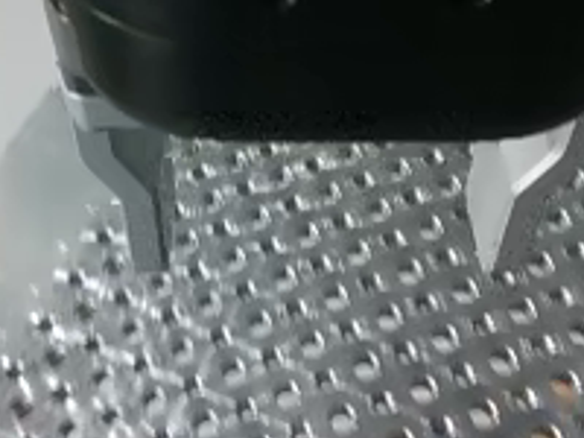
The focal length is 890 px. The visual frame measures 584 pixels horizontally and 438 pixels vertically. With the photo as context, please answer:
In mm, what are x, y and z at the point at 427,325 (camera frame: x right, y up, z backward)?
(46, -36, -303)

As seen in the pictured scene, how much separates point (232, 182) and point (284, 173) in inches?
0.81

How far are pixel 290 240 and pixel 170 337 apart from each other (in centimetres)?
5.6

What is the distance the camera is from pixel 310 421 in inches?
11.35

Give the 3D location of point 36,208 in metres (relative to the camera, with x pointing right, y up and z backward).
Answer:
(-0.099, 0.004, -0.340)

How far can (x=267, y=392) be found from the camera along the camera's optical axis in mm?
294

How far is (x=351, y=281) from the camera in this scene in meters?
0.314

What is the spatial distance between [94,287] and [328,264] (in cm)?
8.5

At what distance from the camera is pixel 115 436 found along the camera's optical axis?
290 mm

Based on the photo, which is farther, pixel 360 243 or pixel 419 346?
pixel 360 243

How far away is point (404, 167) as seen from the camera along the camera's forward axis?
1.114 ft

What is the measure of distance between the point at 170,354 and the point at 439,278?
0.318 feet

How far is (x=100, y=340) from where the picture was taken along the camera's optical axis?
309mm

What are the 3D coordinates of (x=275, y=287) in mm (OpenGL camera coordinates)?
(-6, -24, -315)

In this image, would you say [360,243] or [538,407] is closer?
[538,407]

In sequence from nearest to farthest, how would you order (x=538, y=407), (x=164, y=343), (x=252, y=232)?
1. (x=538, y=407)
2. (x=164, y=343)
3. (x=252, y=232)

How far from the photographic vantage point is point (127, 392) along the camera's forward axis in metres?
0.298

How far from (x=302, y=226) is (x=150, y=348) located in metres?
0.071

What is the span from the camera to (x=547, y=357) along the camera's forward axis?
0.294 metres

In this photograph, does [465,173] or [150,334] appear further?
[465,173]

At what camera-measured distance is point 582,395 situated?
0.287m

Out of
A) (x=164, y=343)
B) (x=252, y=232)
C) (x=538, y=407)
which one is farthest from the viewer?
(x=252, y=232)
